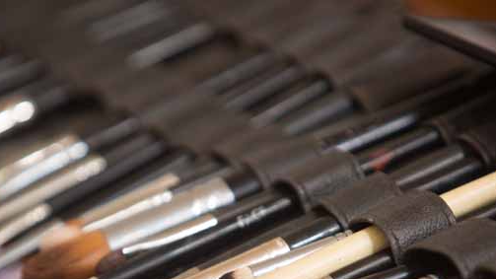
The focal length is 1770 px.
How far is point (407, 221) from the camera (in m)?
0.488
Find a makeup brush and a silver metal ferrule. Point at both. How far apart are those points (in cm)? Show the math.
Makeup brush: at (332, 257), depth ≈ 48.5 cm
Silver metal ferrule: at (170, 214), depth ≈ 52.9 cm
Offset across the image ≈ 4.8 cm
Depth offset = 52.9 - 48.5 = 4.4 cm
Distance = √(offset across the image² + depth offset²) = √(4.8² + 4.4²) = 6.5 cm
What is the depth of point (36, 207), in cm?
58.1
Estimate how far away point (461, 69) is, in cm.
57.8
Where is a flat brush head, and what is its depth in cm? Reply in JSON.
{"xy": [66, 261], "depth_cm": 52.0}
